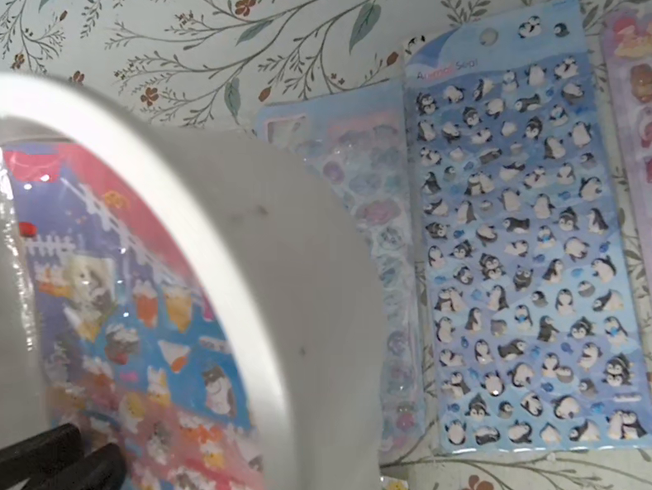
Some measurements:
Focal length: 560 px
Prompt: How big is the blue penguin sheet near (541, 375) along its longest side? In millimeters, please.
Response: Somewhere around 218 mm.

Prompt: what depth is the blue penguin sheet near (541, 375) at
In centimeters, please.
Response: It's 27.2 cm away.

